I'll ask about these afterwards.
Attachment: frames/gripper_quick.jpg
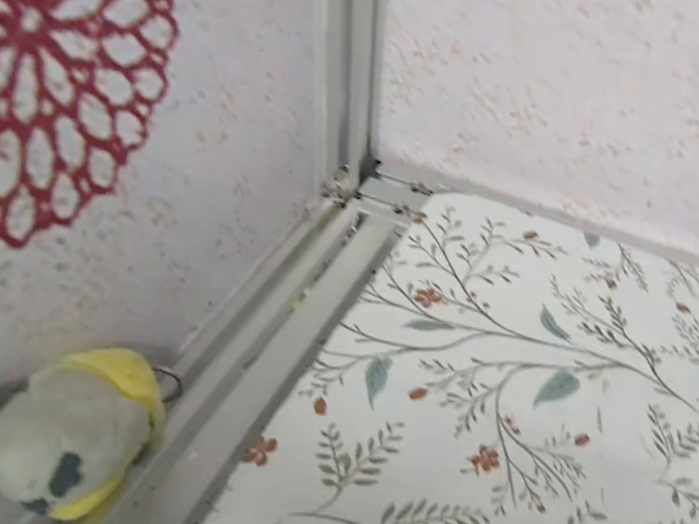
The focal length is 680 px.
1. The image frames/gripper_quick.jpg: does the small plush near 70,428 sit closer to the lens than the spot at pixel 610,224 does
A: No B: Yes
B
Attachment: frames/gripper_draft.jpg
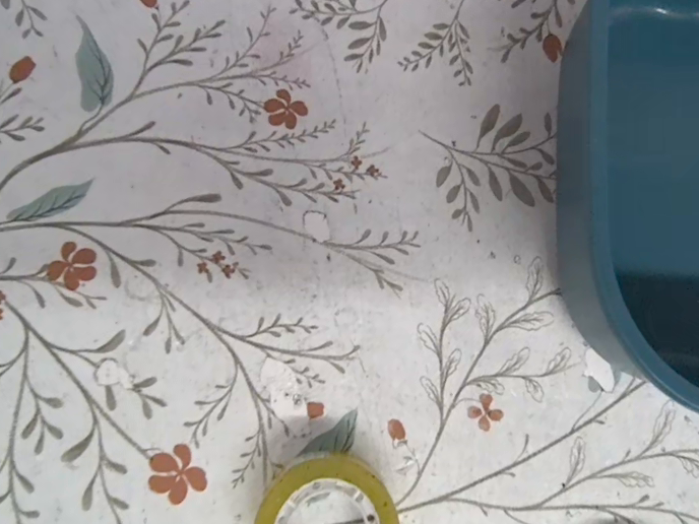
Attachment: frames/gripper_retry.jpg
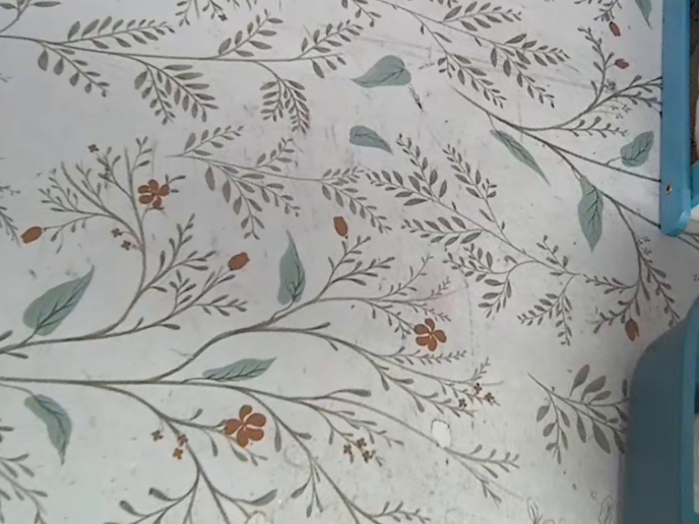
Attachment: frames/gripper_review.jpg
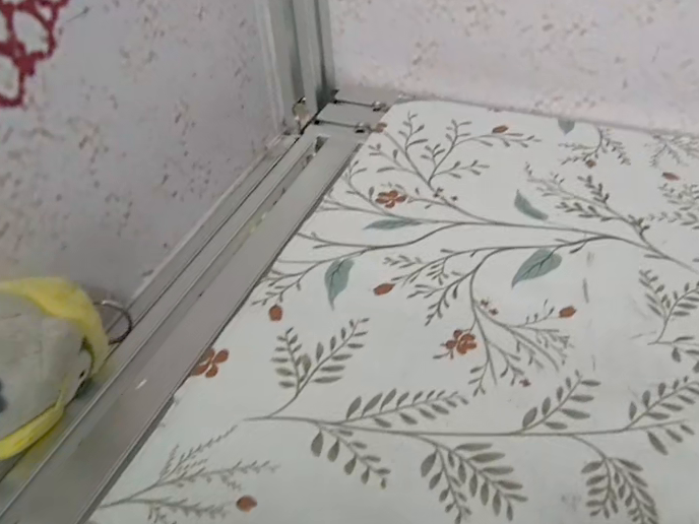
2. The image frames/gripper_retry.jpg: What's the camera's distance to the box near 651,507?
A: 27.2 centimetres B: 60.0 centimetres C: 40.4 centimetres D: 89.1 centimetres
A
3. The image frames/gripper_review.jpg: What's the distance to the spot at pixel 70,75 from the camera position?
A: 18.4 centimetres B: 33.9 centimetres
B
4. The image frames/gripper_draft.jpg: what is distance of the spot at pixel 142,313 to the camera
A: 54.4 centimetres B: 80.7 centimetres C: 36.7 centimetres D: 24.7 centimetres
D
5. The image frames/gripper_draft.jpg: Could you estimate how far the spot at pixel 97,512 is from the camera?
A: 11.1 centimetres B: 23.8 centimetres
B
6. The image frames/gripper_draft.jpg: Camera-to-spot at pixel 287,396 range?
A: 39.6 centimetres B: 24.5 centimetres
B
